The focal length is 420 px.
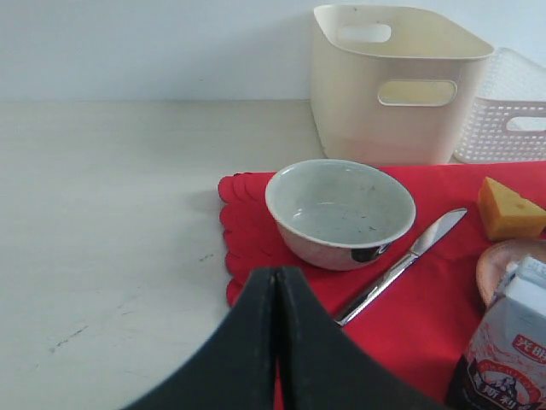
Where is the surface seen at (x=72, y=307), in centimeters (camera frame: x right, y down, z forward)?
(-15.1, 9.2, 32.4)

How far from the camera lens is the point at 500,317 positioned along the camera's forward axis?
21.2 centimetres

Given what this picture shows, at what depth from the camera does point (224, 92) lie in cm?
64.6

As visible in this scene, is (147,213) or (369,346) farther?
(147,213)

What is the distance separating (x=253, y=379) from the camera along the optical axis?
65 millimetres

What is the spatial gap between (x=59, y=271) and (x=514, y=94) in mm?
602

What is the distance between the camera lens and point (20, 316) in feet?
1.034

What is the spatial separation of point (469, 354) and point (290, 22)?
1.608 ft

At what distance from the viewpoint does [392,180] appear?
36.2 cm

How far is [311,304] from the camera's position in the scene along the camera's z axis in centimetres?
9.3

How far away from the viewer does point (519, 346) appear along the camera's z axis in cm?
20.8

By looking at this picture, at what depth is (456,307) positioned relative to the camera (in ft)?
1.058

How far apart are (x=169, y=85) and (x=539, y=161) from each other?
0.503 metres

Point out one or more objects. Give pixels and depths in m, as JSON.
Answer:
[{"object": "bowl", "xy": [340, 209], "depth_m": 0.405}]

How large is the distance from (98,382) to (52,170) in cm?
28.1

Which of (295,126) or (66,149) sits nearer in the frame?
(66,149)

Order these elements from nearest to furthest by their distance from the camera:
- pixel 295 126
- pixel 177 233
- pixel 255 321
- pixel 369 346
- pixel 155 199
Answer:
pixel 255 321, pixel 369 346, pixel 177 233, pixel 155 199, pixel 295 126

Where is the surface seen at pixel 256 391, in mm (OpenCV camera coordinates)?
(-2, 30, 62)
